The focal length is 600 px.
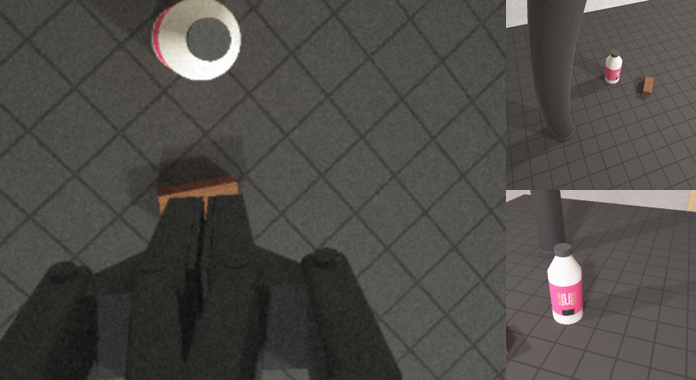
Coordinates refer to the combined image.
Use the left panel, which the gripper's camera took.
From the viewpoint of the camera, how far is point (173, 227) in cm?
11.9

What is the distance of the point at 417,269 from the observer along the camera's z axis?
0.668m

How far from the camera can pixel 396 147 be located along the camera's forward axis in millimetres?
626

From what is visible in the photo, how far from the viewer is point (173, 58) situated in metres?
0.440

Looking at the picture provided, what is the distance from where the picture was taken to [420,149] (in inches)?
24.89

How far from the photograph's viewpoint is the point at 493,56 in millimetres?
624

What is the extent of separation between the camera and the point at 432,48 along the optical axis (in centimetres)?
60.7
